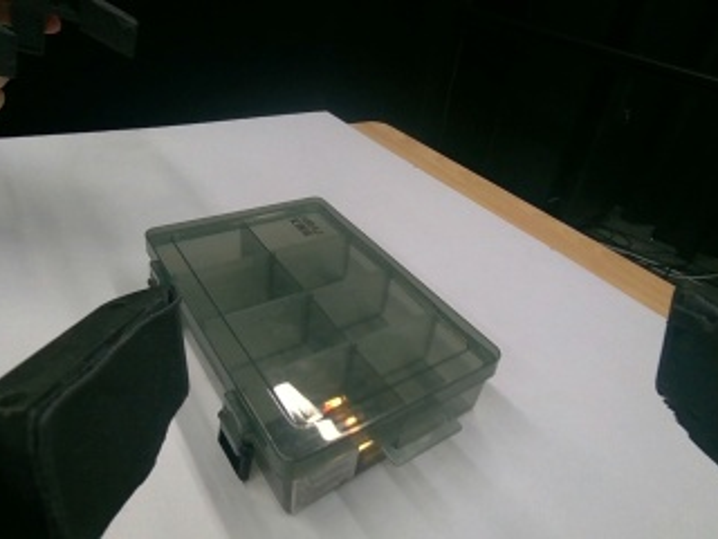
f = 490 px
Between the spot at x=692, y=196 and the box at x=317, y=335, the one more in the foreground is the box at x=317, y=335.
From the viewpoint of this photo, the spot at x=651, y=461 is 27.1 centimeters away.
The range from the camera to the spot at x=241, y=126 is 61.3 centimeters.
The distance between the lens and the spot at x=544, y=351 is 33.8 centimeters.
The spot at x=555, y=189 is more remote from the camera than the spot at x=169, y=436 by 134.6 centimeters.
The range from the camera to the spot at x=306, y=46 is 83.4 centimeters.
